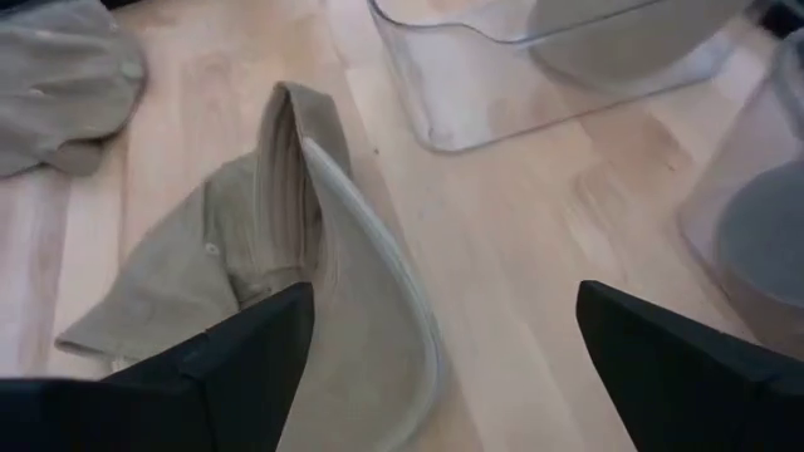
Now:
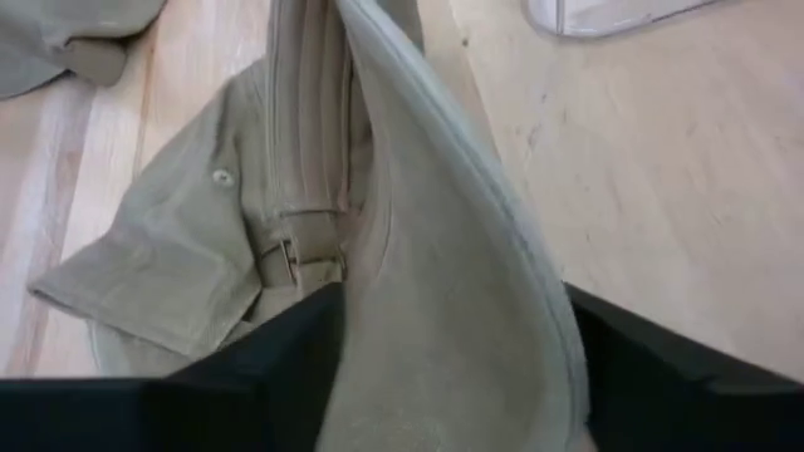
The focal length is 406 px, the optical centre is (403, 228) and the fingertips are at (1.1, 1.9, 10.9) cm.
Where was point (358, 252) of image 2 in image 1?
[316, 292]
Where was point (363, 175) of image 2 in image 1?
[315, 244]
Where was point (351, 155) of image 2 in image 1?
[306, 231]
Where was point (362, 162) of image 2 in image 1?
[314, 236]
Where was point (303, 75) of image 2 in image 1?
[278, 184]
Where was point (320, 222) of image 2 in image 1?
[290, 275]
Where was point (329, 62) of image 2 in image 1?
[291, 174]
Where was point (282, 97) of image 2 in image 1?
[262, 200]
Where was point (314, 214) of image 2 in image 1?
[286, 270]
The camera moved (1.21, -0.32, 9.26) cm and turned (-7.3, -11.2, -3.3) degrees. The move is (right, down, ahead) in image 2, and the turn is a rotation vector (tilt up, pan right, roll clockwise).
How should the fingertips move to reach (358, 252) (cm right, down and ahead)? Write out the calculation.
In image 1: (316, 292)
Lens distortion: small
Without the rotation = (316, 292) rotated by (7.3, 11.2, 3.3) degrees = (395, 236)
Parallax in x = 395 - 358 = 37 px
Pixels from centre = 395 - 403 = -8 px
Depth = (focal length * move right - pixels from centre * move ahead) / parallax = (406 * 1.21 - (-8) * 9.26) / 37 = (491.26 - (-74.08)) / 37 = 565.34 / 37 = 15.3 cm
Right of the camera = (x - centre x) * depth / focal length = (358 - 403) * 15.3 / 406 = -1.7 cm
Down from the camera = (y - centre y) * depth / focal length = (252 - 228) * 15.3 / 406 = 0.9 cm
From the fingertips = (right, down, depth) - fingertips = (-1.7, 0.9, 15.3) - (1.1, 1.9, 10.9) = (-2.8, -1.0, 4.4) cm
Would closing now pinch that exact spot? no
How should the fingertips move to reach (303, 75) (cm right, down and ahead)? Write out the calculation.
In image 1: (278, 184)
Lens distortion: small
Without the rotation = (278, 184) rotated by (7.3, 11.2, 3.3) degrees = (363, 128)
Parallax in x = 363 - 303 = 60 px
Pixels from centre = 363 - 403 = -40 px
Depth = (focal length * move right - pixels from centre * move ahead) / parallax = (406 * 1.21 - (-40) * 9.26) / 60 = (491.26 - (-370.4)) / 60 = 861.66 / 60 = 14.4 cm
Right of the camera = (x - centre x) * depth / focal length = (303 - 403) * 14.4 / 406 = -3.5 cm
Down from the camera = (y - centre y) * depth / focal length = (75 - 228) * 14.4 / 406 = -5.4 cm
From the fingertips = (right, down, depth) - fingertips = (-3.5, -5.4, 14.4) - (1.1, 1.9, 10.9) = (-4.6, -7.3, 3.5) cm
Would closing now pinch that exact spot? no
